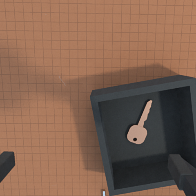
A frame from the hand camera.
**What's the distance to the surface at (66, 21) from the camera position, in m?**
around 0.189 meters

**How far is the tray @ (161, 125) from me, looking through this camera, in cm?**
around 20.1 centimeters

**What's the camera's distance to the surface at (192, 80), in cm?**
around 15.9 centimeters

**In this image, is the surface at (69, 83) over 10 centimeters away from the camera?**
yep

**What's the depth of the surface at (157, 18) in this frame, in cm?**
around 18.6 centimeters

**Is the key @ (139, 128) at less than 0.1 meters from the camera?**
nope

